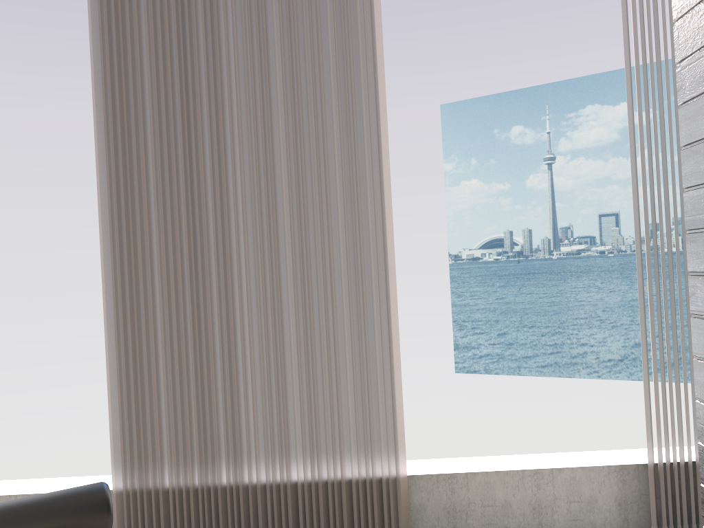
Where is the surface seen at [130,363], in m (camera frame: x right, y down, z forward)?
(-0.85, 0.38, 2.35)

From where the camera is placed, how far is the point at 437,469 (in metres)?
2.43

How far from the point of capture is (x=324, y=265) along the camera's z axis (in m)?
2.32

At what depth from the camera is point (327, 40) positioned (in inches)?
93.0

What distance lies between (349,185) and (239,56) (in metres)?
0.65

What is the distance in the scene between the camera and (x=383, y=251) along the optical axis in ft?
7.61

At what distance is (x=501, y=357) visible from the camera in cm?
3191

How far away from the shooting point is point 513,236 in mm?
31482

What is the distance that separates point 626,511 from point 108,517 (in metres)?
2.09

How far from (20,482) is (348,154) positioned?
6.32 feet

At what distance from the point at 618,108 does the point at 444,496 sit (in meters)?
30.2

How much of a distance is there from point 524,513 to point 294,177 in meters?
1.58

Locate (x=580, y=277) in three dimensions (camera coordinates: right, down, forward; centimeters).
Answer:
(1118, 66, 2981)

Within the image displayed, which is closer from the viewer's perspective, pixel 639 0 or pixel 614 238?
pixel 639 0

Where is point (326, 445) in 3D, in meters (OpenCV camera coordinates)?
(-0.10, 0.69, 2.31)

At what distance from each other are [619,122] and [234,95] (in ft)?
98.7

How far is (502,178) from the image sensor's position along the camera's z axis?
31.7 metres

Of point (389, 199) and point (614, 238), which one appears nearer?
point (389, 199)

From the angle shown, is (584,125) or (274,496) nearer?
(274,496)

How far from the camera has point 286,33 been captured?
7.70 feet

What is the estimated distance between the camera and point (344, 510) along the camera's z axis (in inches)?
91.0
